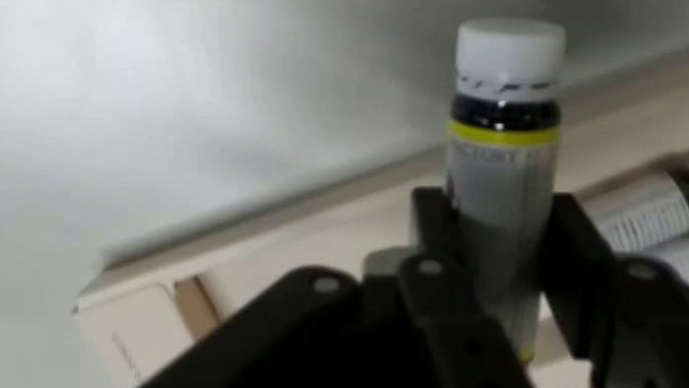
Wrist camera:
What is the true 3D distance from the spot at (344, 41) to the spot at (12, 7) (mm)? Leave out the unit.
110
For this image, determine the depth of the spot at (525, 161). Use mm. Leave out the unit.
153
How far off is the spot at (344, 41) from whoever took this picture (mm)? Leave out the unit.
248
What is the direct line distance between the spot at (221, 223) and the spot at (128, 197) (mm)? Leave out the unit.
35
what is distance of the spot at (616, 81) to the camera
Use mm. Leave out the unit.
257
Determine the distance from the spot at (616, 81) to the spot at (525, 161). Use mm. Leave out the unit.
125
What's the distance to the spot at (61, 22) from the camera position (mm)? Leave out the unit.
242
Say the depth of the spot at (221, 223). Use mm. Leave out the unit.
273
